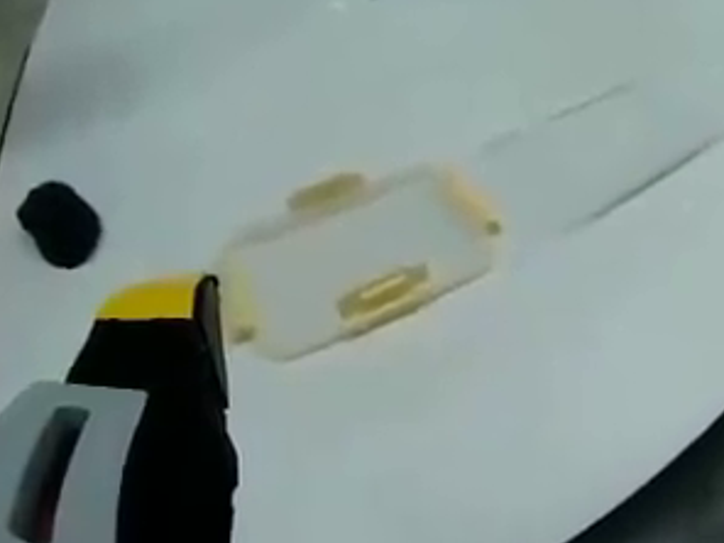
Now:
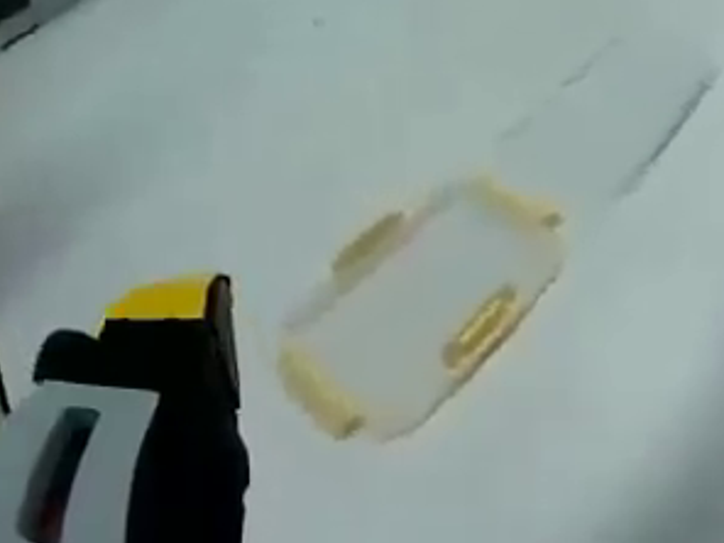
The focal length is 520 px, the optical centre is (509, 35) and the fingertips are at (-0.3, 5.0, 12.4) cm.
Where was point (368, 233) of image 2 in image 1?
[326, 183]
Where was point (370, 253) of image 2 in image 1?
[327, 203]
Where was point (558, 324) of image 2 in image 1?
[467, 316]
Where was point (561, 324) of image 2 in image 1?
[469, 317]
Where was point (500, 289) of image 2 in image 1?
[413, 267]
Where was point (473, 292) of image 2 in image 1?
[398, 263]
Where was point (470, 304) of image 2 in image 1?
[381, 271]
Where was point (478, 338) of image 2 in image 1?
[379, 301]
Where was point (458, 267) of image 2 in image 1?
[392, 238]
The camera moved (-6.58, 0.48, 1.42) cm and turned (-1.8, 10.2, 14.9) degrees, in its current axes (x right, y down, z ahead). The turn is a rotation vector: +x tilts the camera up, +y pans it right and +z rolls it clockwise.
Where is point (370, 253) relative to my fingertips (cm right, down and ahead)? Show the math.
Match in image 1: (327, 203)
Lens distortion: large, but it has little effect on this depth
Corrected for the turn = (327, 203) rotated by (1.8, -10.2, -14.9) degrees = (271, 253)
Disparity in x = 271 − 370 = -99 px
Pixels from centre = 271 − 509 = -238 px
Depth = (focal length × move right − pixels from centre × move ahead) / disparity = (520 × (-6.58) − (-238) × 1.42) / (-99) = (-3421.6 − (-337.96)) / (-99) = -3083.64 / (-99) = 31.1 cm
Right of the camera ≈ -9.1 cm
Down from the camera ≈ 14.2 cm
Offset = (right, down, depth) − fingertips = (-9.1, 14.2, 31.1) − (-0.3, 5.0, 12.4) = (-8.8, 9.2, 18.7) cm
Would the fingertips close on that exact spot? no
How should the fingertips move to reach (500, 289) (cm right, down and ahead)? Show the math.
Match in image 1: (413, 267)
Lens distortion: large, but it has little effect on this depth
Corrected for the turn = (413, 267) rotated by (1.8, -10.2, -14.9) degrees = (380, 286)
Disparity in x = 380 − 500 = -120 px
Pixels from centre = 380 − 509 = -129 px
Depth = (focal length × move right − pixels from centre × move ahead) / disparity = (520 × (-6.58) − (-129) × 1.42) / (-120) = (-3421.6 − (-183.18)) / (-120) = -3238.42 / (-120) = 27.0 cm
Right of the camera ≈ -0.5 cm
Down from the camera ≈ 14.4 cm
Offset = (right, down, depth) − fingertips = (-0.5, 14.4, 27.0) − (-0.3, 5.0, 12.4) = (-0.2, 9.4, 14.6) cm
Would the fingertips close on that exact spot? no
